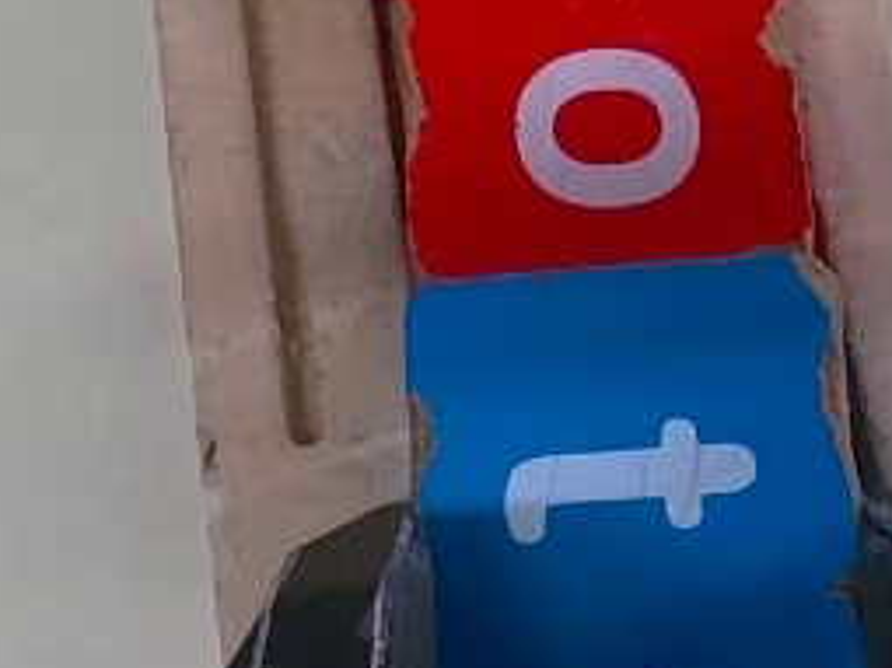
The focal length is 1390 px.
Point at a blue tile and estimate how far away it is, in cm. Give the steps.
Location: (666, 561)
Opposite edges: (422, 503), (847, 473)
Size in pixels = sqrt((847 - 422)^2 + (503 - 473)^2) = 426 px
True size ≈ 2.9 cm
Distance = focal length * true size / size in pixels = 1390 * 2.9 / 426 = 9.5 cm
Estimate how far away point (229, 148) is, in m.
0.118
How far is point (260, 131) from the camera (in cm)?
11.8
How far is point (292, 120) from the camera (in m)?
0.118
